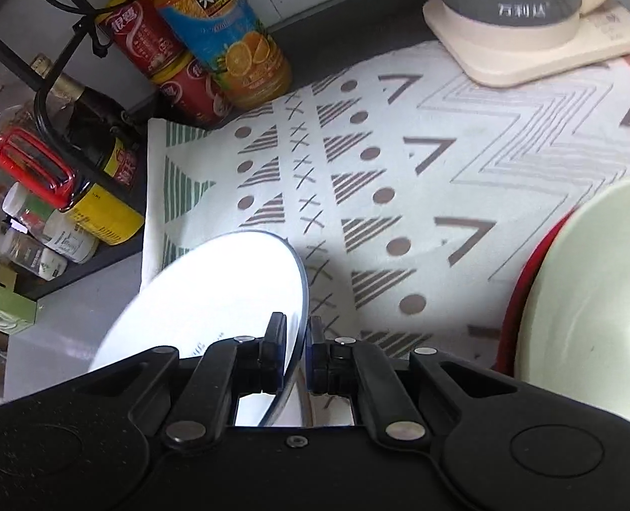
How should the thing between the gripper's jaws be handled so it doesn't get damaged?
Keep a steady, gentle grip on its rim and set it down slowly so it doesn't slip or chip.
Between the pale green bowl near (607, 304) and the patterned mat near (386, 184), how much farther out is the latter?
5.0 inches
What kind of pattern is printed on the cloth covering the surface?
It has geometric shapes such as striped triangles, dots, crosses, V shapes and zigzag lines.
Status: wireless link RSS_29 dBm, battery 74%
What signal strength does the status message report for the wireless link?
The wireless link's reported signal strength is RSS_29 dBm.
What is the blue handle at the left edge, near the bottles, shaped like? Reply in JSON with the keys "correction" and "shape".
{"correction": "The handle is red, not blue", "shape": "an open loop"}
